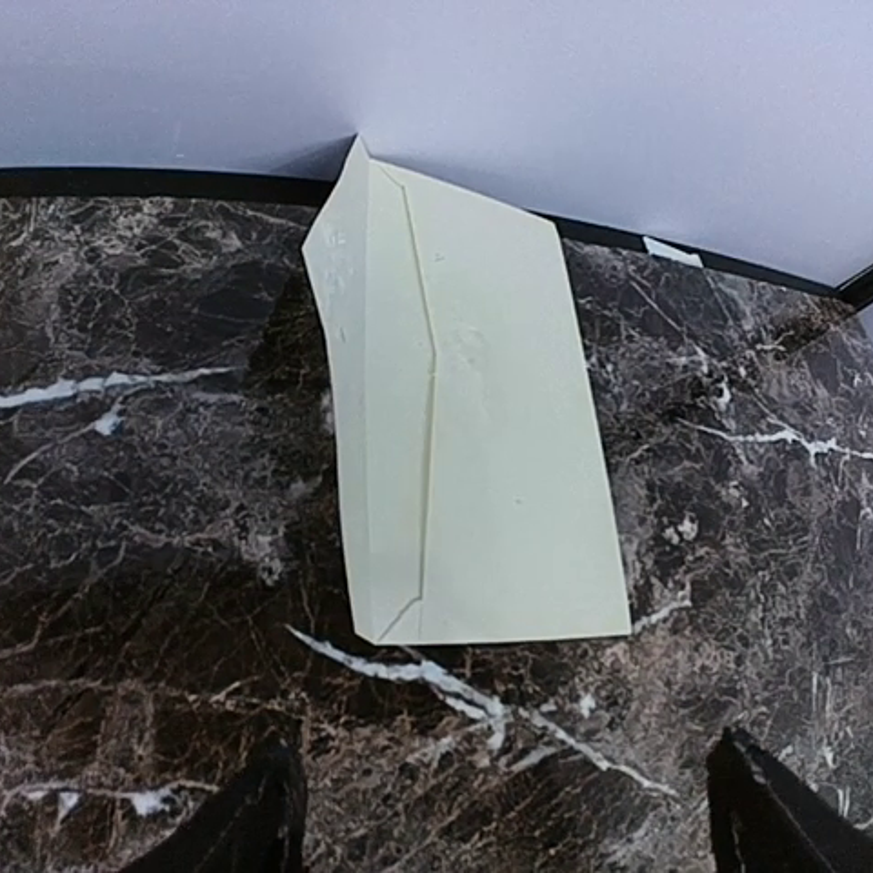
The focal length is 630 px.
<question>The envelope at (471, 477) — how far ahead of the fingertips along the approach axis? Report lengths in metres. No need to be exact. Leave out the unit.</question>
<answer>0.14</answer>
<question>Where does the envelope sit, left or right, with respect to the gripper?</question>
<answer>left</answer>
